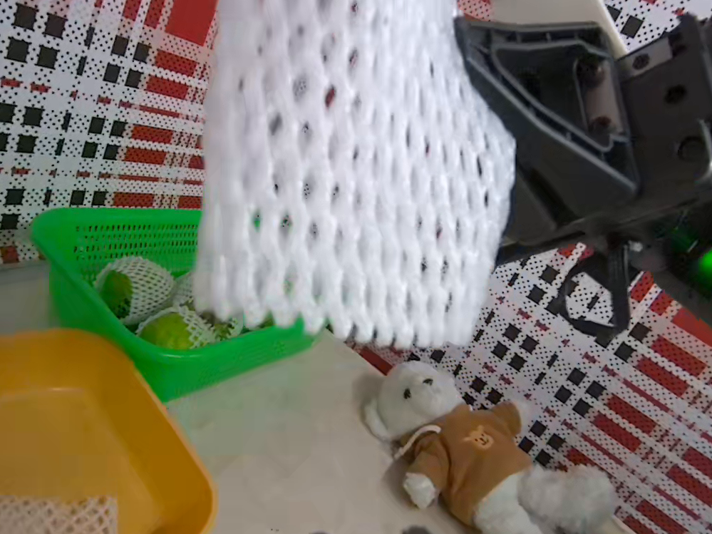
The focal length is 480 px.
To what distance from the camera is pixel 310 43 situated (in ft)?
0.325

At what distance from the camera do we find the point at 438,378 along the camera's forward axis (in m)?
0.634

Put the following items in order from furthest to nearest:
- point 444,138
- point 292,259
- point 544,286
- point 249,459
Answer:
point 544,286
point 249,459
point 444,138
point 292,259

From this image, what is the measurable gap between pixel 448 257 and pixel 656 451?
2.415 ft

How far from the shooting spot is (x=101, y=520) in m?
0.370

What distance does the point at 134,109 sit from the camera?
668 mm

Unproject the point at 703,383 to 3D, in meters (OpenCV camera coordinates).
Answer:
(0.475, 0.149, 0.641)

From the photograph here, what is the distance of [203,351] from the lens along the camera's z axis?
1.542 feet

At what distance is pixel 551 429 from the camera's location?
0.733 meters

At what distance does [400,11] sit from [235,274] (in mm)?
66

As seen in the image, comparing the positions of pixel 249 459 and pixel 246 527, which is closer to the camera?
pixel 246 527

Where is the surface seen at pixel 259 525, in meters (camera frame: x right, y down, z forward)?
(-0.090, 0.231, 0.450)

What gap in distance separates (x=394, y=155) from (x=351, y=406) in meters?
0.600

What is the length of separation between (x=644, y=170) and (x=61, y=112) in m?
0.639

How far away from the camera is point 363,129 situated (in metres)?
0.104

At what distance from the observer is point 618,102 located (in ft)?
0.555

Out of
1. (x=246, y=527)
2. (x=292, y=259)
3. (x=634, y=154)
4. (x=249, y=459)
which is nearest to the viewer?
(x=292, y=259)

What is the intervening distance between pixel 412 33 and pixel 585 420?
0.736m

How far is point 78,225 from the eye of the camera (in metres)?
0.576

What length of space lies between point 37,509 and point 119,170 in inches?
18.65

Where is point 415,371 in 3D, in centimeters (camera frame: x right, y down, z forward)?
(8.3, 13.4, 65.2)

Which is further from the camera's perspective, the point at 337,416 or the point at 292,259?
the point at 337,416

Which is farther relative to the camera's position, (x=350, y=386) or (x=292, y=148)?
(x=350, y=386)
